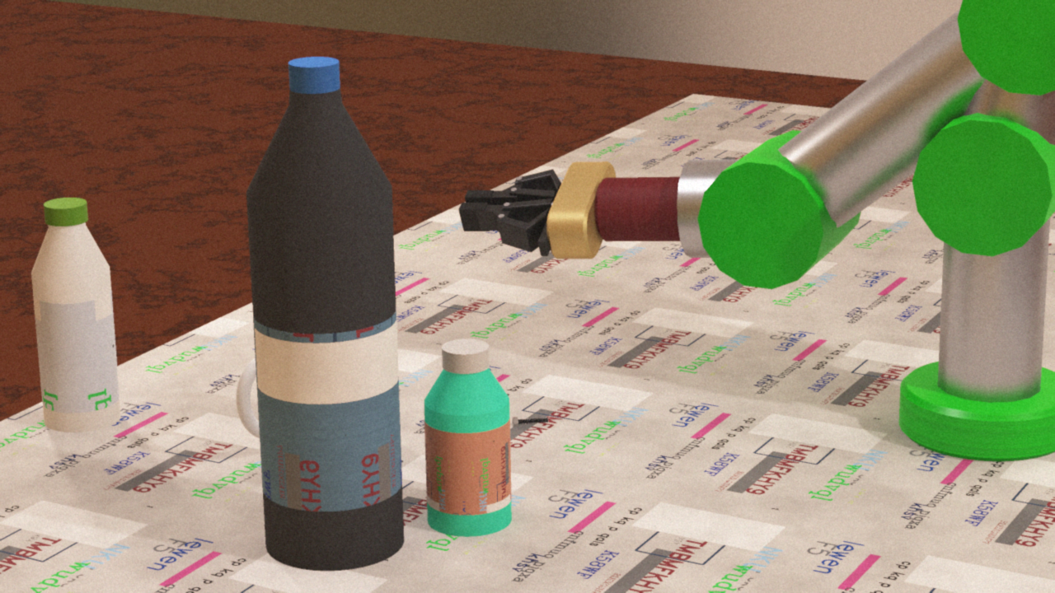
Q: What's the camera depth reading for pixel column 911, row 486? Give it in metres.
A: roughly 1.52 meters
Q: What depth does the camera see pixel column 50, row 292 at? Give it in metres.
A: roughly 1.61 meters
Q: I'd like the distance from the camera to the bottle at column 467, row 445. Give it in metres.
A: roughly 1.43 meters
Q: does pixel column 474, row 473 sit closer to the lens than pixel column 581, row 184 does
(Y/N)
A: Y
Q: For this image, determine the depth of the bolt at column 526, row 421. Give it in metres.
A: roughly 1.64 meters
